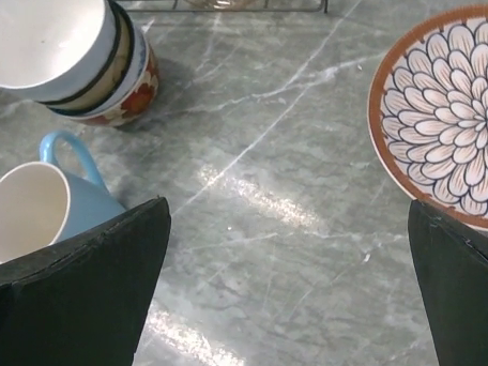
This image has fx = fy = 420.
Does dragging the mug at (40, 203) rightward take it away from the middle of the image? no
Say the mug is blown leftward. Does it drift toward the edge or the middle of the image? the edge
